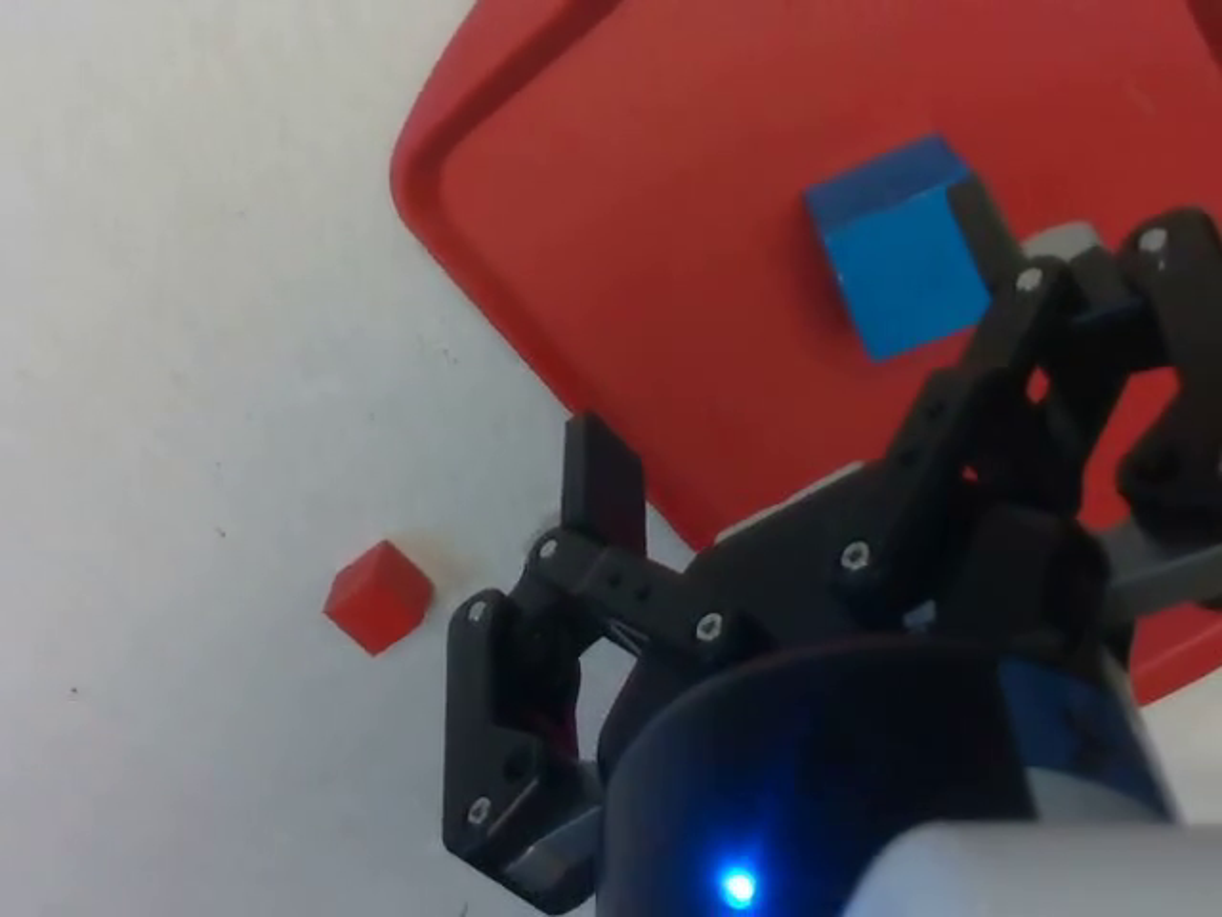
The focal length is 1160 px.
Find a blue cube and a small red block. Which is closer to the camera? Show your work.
Blue cube: pixel (902, 247), depth ~ 37.0 cm
Small red block: pixel (379, 595), depth ~ 46.5 cm
Compare the depths: 37.0 < 46.5
Closer to the camera: blue cube
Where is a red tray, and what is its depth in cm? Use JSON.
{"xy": [631, 251], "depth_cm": 42.1}
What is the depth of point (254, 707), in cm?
53.0
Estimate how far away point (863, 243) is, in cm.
37.0
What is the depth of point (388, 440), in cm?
46.2
